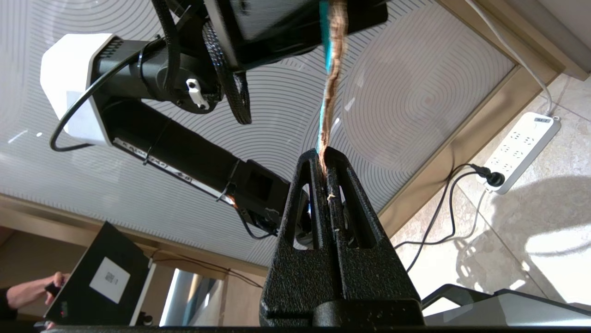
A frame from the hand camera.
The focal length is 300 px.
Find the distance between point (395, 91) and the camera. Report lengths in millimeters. Somewhere near 849 millimeters.
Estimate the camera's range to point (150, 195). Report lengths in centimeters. Point (150, 195) sits about 98.0 centimeters away.
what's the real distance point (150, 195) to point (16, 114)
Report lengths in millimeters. Looks like 402 millimeters.
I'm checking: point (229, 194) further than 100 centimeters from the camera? No.
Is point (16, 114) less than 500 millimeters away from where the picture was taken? No.
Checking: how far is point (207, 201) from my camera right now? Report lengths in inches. About 39.4 inches.
